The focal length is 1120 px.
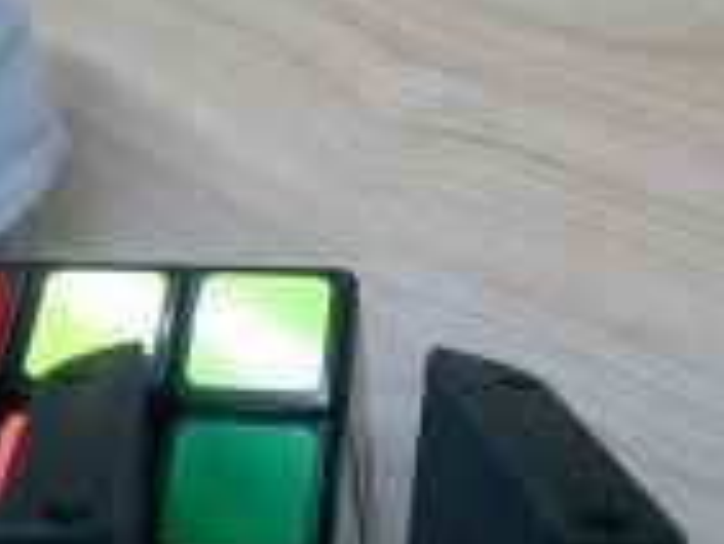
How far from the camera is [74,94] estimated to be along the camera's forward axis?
0.724 feet

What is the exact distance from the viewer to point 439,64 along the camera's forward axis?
218 millimetres

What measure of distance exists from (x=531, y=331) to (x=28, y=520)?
125 millimetres

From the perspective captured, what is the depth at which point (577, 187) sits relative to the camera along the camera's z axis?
0.654 ft

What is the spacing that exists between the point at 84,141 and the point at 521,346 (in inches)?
3.61

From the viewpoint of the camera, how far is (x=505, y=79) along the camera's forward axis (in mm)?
215

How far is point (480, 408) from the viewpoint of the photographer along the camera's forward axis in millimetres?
88

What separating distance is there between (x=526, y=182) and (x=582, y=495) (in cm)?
12.8

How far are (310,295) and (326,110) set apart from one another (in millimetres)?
117

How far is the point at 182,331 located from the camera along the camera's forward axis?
99 millimetres

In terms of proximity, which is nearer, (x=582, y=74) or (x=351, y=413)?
(x=351, y=413)

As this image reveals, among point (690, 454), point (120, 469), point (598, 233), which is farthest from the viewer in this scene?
point (598, 233)

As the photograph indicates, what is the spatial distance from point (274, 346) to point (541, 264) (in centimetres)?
10.0

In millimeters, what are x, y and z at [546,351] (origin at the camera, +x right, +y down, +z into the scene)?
(28, 13, 181)

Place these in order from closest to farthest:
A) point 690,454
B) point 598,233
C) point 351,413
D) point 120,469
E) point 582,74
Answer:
point 120,469
point 351,413
point 690,454
point 598,233
point 582,74

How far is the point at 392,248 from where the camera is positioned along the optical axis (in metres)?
0.194

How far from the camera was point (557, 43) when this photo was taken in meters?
0.219

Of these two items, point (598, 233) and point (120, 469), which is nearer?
point (120, 469)

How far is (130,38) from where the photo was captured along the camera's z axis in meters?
0.229

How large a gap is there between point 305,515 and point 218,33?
6.14 inches

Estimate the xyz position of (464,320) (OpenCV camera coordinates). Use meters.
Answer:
(0.016, 0.008, 0.185)

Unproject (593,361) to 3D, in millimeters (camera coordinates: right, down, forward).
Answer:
(35, 14, 179)

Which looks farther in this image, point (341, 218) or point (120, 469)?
point (341, 218)
